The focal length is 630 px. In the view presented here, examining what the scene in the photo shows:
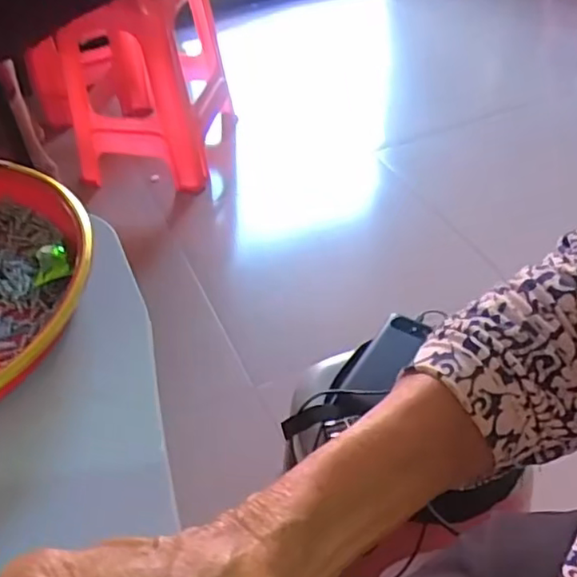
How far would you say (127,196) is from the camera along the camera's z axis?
184.4 cm

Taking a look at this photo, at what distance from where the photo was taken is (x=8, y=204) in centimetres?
41.1

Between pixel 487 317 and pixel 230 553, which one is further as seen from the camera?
pixel 487 317

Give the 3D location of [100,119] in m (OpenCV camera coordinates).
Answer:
(-0.502, -0.449, 1.687)

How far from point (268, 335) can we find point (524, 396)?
1783mm

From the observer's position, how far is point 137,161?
5.730 ft

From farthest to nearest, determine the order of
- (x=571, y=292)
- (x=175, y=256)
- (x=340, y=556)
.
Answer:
(x=175, y=256)
(x=571, y=292)
(x=340, y=556)

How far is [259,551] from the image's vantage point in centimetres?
19.4

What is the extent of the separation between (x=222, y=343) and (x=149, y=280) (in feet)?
0.87

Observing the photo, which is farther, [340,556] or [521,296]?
[521,296]

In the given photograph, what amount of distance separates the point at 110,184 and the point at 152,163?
0.484ft

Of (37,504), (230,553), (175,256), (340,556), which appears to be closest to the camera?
(230,553)

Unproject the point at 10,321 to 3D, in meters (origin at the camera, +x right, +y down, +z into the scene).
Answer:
(-0.154, 0.018, 0.344)

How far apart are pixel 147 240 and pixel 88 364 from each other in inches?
53.74

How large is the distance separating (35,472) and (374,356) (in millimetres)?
584

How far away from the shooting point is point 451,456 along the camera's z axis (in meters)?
0.27

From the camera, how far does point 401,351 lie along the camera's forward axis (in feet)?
2.70

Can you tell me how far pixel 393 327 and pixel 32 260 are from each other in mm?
557

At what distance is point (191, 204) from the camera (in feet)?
5.68

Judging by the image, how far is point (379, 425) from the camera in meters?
0.25

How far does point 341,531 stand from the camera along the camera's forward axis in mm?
225

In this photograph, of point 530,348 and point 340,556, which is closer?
point 340,556

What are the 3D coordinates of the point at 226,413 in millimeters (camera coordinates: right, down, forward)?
(-127, 256, 1264)
